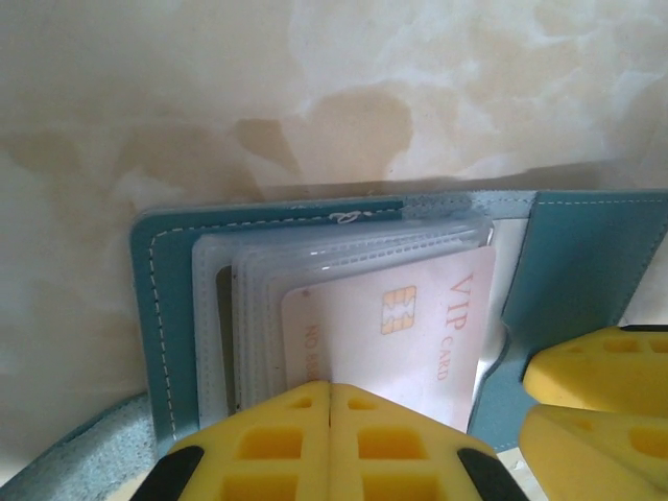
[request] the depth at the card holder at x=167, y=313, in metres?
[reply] 0.081m
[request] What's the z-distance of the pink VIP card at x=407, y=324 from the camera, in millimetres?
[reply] 96mm
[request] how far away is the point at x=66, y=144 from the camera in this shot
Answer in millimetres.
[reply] 66mm
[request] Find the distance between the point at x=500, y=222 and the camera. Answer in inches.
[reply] 4.3in
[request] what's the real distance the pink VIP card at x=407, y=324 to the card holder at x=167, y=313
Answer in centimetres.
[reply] 5.3cm
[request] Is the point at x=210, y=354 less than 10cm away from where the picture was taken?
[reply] Yes
